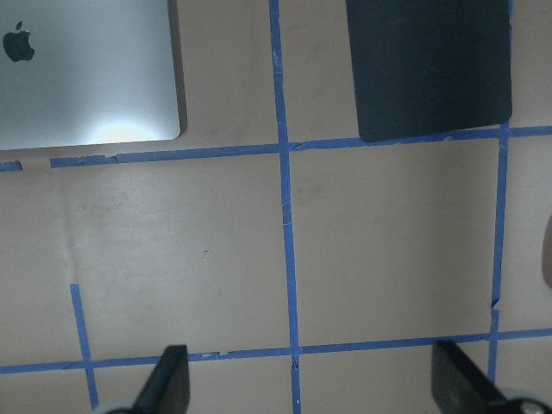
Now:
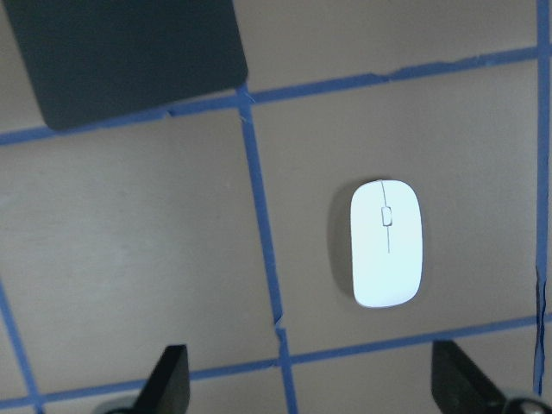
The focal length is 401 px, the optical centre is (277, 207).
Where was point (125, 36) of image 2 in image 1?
[432, 81]
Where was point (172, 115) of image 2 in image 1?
[451, 139]
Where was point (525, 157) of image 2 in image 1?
out of view
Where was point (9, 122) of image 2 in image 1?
[333, 134]
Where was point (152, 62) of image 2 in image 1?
[447, 100]
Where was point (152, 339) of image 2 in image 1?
[395, 309]
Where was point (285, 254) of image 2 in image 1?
[510, 250]
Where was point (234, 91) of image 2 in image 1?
[498, 126]
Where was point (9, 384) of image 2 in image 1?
[275, 337]
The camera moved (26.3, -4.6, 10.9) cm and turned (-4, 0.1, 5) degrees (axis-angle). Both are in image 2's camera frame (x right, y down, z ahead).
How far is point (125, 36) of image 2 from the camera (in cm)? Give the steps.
Match in image 1: (432, 81)
Lens distortion: small
With the camera's turn undone = (432, 81) rotated by (4, -0.1, -5) degrees = (422, 36)
Shift in x = 422 - 125 = 297 px
Pixels from centre = 422 - 277 = 145 px
Depth = (focal length * move right - pixels from centre * move ahead) / shift = (401 * 26.3 - 145 * 10.9) / 297 = (10546.3 - 1580.5) / 297 = 8965.8 / 297 = 30.2 cm
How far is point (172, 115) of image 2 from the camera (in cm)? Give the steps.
Match in image 1: (451, 139)
Lens distortion: small
With the camera's turn undone = (451, 139) rotated by (4, -0.1, -5) degrees = (445, 95)
Shift in x = 445 - 172 = 273 px
Pixels from centre = 445 - 277 = 168 px
Depth = (focal length * move right - pixels from centre * move ahead) / shift = (401 * 26.3 - 168 * 10.9) / 273 = (10546.3 - 1831.2) / 273 = 8715.1 / 273 = 31.9 cm
